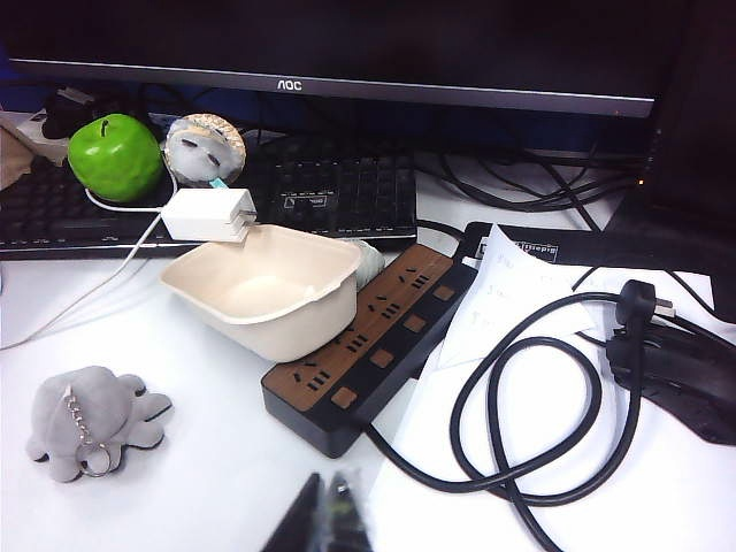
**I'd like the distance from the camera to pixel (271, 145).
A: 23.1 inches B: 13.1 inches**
A

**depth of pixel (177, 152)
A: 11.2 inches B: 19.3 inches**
B

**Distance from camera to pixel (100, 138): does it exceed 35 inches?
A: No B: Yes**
A

